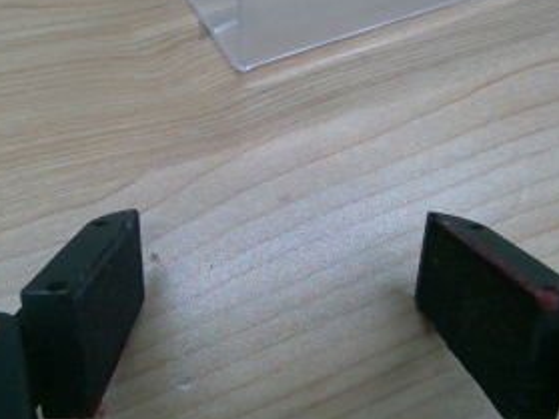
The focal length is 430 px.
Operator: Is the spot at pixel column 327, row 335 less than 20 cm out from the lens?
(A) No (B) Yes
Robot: (B)
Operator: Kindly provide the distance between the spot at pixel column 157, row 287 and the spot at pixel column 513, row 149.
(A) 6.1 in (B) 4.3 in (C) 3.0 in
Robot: (B)
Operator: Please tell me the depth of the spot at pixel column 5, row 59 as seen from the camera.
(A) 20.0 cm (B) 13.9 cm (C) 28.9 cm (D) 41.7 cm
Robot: (B)
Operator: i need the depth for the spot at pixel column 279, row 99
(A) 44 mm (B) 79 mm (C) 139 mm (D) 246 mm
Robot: (C)
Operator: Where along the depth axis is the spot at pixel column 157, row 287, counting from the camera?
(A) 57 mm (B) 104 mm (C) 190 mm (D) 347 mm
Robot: (B)
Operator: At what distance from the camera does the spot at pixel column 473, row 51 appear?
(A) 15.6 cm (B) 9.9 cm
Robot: (A)
